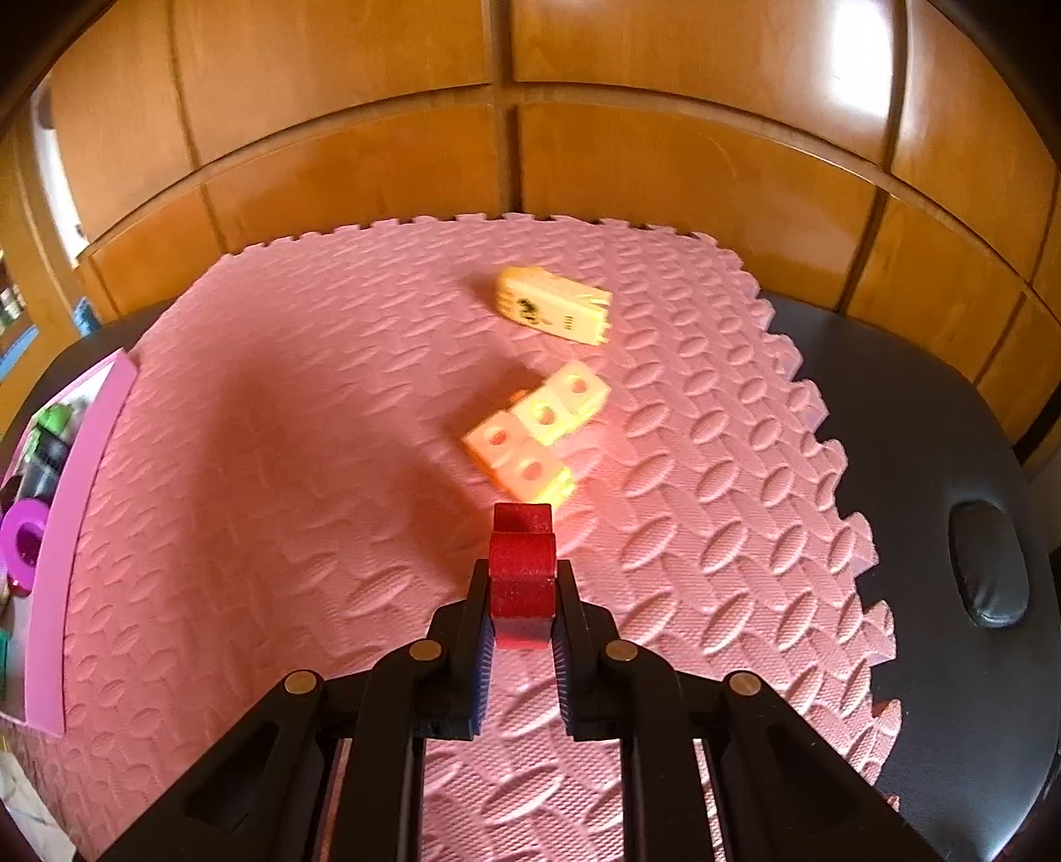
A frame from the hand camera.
Of the red block seen at (521,574) and the yellow rectangular toy seen at (554,306), is the red block seen at (521,574) the one that isn't nearer the camera?

no

If the camera's near clipping plane were pushed steadily outward, which of the yellow rectangular toy seen at (554,306) or the red block seen at (521,574) would get clipped first?

the red block

